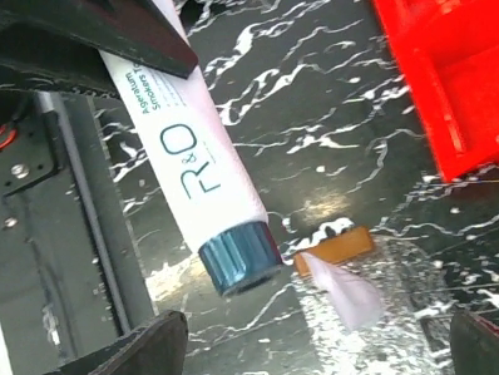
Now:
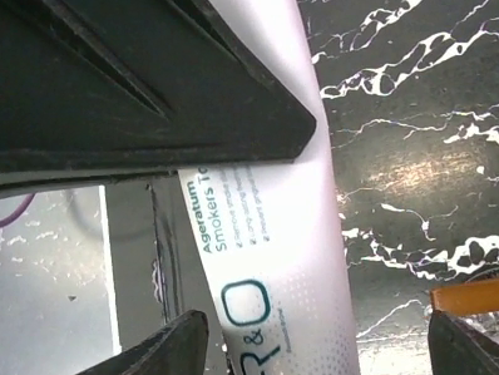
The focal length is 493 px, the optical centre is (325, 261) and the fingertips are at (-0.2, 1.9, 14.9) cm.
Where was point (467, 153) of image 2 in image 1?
[307, 158]
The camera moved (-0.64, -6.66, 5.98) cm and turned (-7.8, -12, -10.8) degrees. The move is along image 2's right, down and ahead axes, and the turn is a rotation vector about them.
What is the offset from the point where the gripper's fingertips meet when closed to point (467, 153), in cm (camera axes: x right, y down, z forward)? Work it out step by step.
Match in image 1: (307, 158)
Lens distortion: small
Corrected for the turn = (307, 158) rotated by (7.8, 12, 10.8) degrees = (440, 91)
Disparity in y = 91 - 153 = -62 px
Pixels from centre = 91 - 261 = -170 px
Depth = (focal length · move down - pixels from centre · move ahead) / disparity = (493 · (-6.66) - (-170) · 5.98) / (-62) = (-3283.38 - (-1016.6)) / (-62) = -2266.78 / (-62) = 36.6 cm
Right of the camera = (x - centre x) · depth / focal length = (467 - 325) · 36.6 / 493 = 10.5 cm
Down from the camera = (y - centre y) · depth / focal length = (153 - 261) · 36.6 / 493 = -8.0 cm
From the fingertips = (right, down, depth) - fingertips = (10.5, -8.0, 36.6) - (-0.2, 1.9, 14.9) = (10.7, -9.9, 21.7) cm
Between the fingers? no
